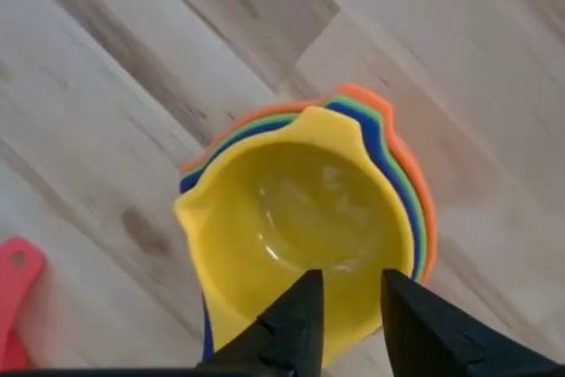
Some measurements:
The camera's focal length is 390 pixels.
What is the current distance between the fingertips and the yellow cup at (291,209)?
Close to 5.4 cm.
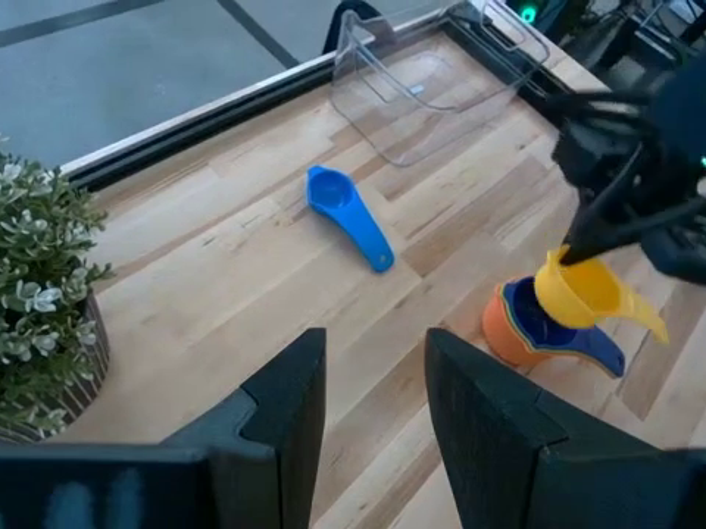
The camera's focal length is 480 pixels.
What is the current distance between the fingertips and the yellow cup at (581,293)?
Close to 37.8 cm.
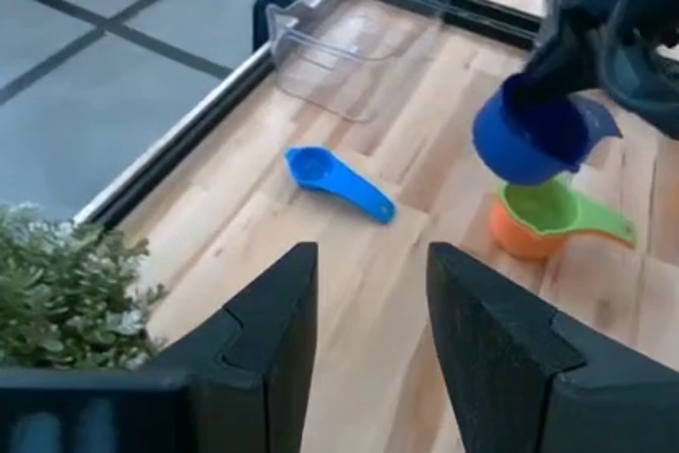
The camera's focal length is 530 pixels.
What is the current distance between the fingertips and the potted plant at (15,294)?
Close to 22.5 cm.
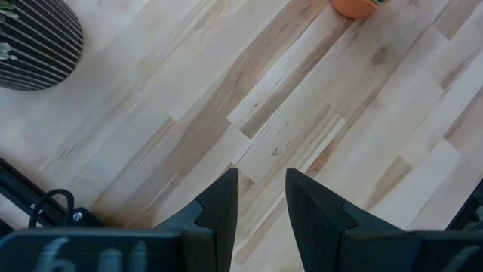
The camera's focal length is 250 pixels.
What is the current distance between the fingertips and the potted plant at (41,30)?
Close to 26.7 cm.
